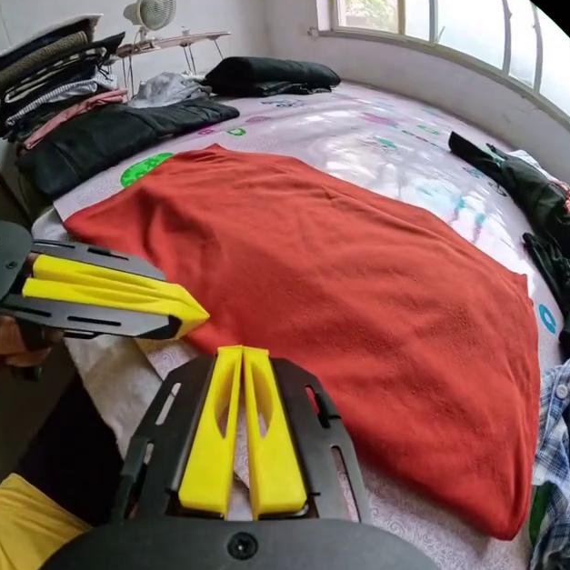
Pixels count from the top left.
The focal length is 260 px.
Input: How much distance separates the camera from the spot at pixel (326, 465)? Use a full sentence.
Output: From where the picture was taken, the spot at pixel (326, 465) is about 6 centimeters away.
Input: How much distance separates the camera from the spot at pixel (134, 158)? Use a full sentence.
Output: From where the picture was taken, the spot at pixel (134, 158) is about 49 centimeters away.
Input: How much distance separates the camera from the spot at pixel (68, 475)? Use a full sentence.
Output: From where the picture was taken, the spot at pixel (68, 475) is about 21 centimeters away.
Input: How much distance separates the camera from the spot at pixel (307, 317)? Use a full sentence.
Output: From where the picture was taken, the spot at pixel (307, 317) is about 20 centimeters away.
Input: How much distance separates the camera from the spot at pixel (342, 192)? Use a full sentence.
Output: From where the picture was taken, the spot at pixel (342, 192) is about 36 centimeters away.
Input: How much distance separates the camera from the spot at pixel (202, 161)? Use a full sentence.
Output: From where the picture was taken, the spot at pixel (202, 161) is about 41 centimeters away.
